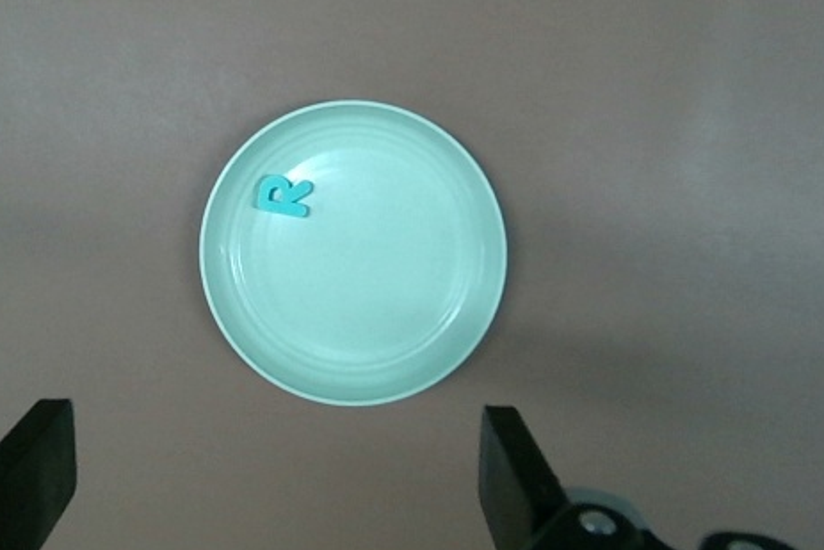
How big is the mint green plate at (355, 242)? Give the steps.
True span: about 20.0 cm
Edges: (200, 253), (506, 253)
Span in the image = 506 - 200 = 306 px
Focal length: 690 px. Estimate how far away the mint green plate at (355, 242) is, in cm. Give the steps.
Distance = focal length * true span / span in the image = 690 * 20.0 / 306 = 45.1 cm
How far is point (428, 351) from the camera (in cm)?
46.0
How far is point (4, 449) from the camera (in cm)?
13.1
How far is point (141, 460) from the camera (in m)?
0.488
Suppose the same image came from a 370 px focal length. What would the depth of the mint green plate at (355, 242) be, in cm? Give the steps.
Distance = focal length * true span / span in the image = 370 * 20.0 / 306 = 24.2 cm
